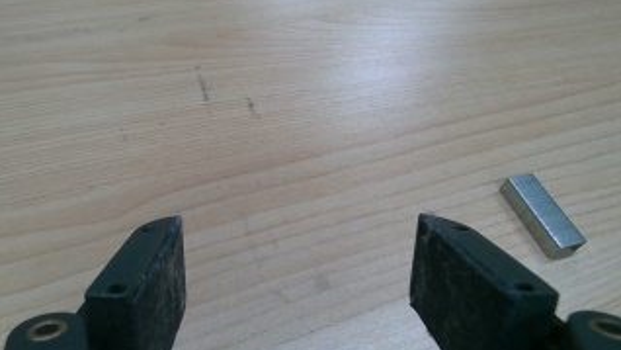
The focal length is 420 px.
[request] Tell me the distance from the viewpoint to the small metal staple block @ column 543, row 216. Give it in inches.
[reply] The small metal staple block @ column 543, row 216 sits about 6.6 in away.
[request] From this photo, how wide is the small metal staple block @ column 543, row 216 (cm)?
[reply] I'd put it at 1.5 cm.
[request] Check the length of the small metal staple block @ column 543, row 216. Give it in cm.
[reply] It's about 3.7 cm long.
